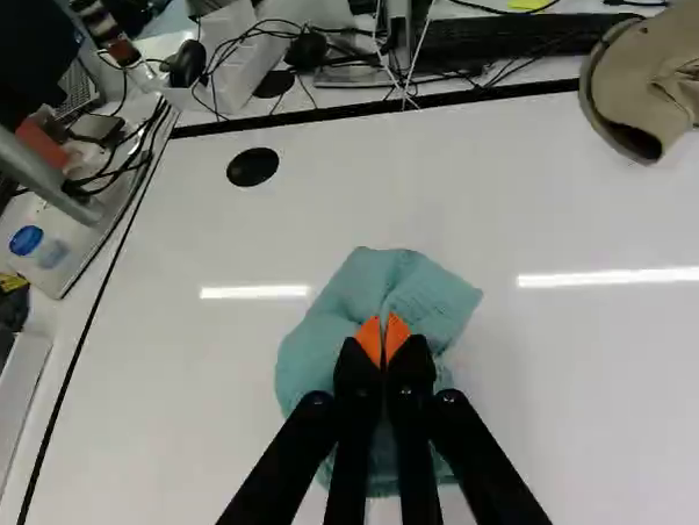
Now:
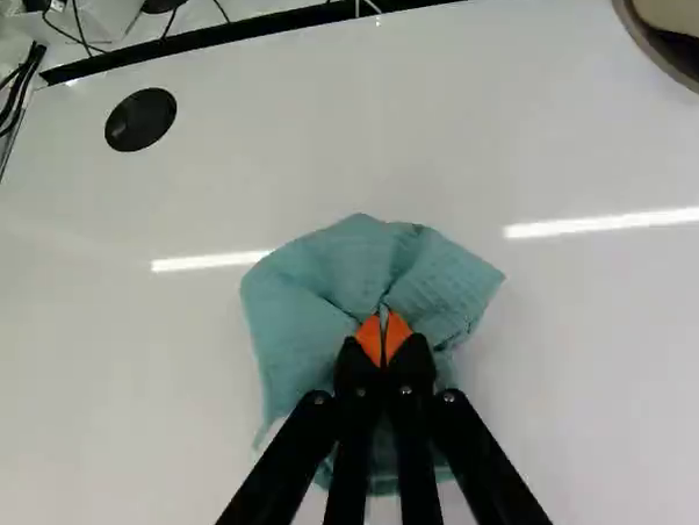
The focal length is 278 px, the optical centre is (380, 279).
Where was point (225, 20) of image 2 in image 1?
[314, 107]
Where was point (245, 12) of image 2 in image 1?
[329, 102]
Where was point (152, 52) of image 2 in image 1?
[263, 123]
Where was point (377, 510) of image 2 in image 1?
hidden
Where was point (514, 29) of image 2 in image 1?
[510, 122]
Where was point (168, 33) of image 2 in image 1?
[275, 111]
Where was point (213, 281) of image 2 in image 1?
[301, 271]
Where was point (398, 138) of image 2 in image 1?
[429, 187]
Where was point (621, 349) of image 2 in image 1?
[579, 325]
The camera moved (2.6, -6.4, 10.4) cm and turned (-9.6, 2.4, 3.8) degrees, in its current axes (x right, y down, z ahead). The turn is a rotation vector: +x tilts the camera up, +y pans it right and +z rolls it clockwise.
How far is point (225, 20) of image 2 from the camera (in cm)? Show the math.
In image 1: (314, 107)
Lens distortion: too large to triangulate
Depth ≈ 32.3 cm
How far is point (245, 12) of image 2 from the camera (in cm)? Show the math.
In image 1: (329, 102)
Lens distortion: too large to triangulate
Depth ≈ 32.3 cm
